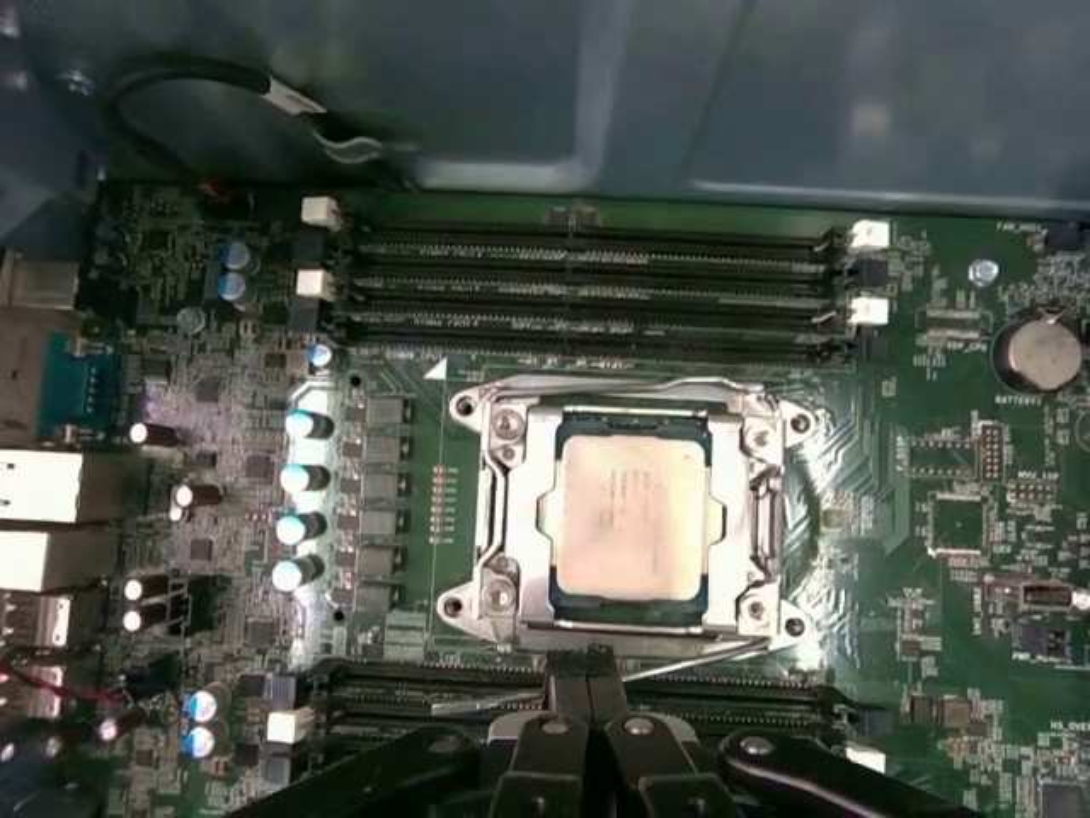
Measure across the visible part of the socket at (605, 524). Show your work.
True span ≈ 8.3 cm
Edges: (477, 522), (782, 528)
Span in pixels = √((782 - 477)² + (528 - 522)²) = 305 px
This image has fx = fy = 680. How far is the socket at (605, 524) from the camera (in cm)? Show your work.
Distance from the camera = focal length · true span / span in pixels = 680 · 8.3 / 305 = 18.5 cm
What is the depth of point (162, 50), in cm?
13.9
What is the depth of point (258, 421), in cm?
19.2
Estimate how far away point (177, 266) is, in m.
0.20
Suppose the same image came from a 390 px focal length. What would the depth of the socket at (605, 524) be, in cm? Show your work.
Distance from the camera = focal length · true span / span in pixels = 390 · 8.3 / 305 = 10.6 cm
